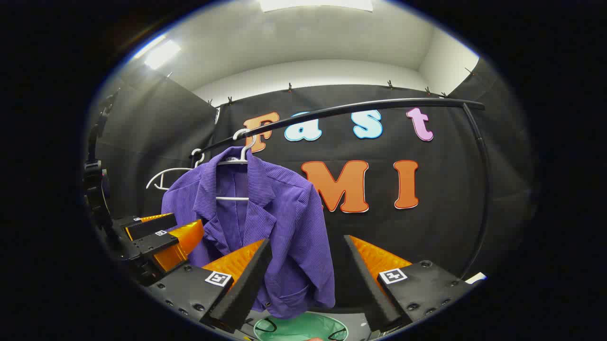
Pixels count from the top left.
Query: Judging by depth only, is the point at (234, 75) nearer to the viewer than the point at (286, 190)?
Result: Nope.
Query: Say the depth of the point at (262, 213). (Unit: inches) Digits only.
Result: 13.1
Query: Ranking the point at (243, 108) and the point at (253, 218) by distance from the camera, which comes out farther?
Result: point at (243, 108)
